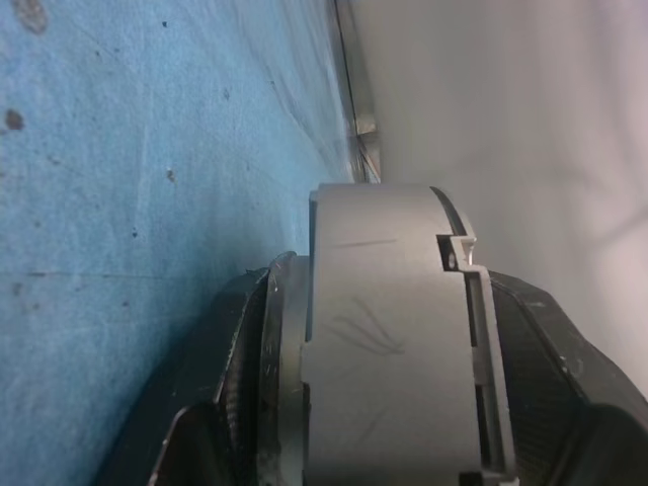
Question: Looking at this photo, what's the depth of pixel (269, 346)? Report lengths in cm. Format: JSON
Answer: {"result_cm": 7.9}

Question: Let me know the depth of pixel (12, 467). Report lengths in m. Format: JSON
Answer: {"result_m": 0.048}

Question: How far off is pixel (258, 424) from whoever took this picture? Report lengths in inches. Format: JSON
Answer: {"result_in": 2.9}

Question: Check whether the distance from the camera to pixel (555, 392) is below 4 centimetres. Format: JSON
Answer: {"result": false}

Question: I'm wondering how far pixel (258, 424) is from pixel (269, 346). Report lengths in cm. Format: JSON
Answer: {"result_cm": 1.4}

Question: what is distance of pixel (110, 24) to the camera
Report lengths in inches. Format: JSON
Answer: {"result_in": 3.0}

